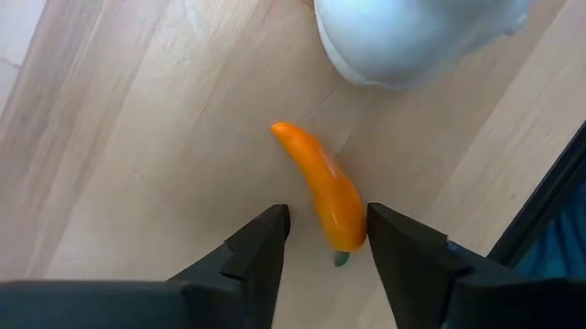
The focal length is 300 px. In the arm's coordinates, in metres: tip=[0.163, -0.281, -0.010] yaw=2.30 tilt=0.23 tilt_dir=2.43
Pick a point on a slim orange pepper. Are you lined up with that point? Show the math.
Slim orange pepper: at (320, 186)
Going straight down, the gripper lands at: (322, 219)
Offset right in the image ≈ -0.004 m
Offset up in the image ≈ 0.016 m
Image right, in the arm's axes = (cos(yaw), sin(yaw)) = (cos(2.30), sin(2.30)) = (-0.666, 0.746)
Image up, in the arm's axes = (-sin(yaw), cos(yaw)) = (-0.746, -0.666)
Move = offset right × image right + offset up × image up = -0.004 × (-0.666, 0.746) + 0.016 × (-0.746, -0.666) = (-0.009, -0.014) m
Goal = tip + move = (0.163, -0.281) + (-0.009, -0.014) = (0.154, -0.295) m
Length of the move = √((-0.009)² + (-0.014)²) = 0.017 m
Lined up (within 0.02 m)? 0.017 < 0.02, so yes
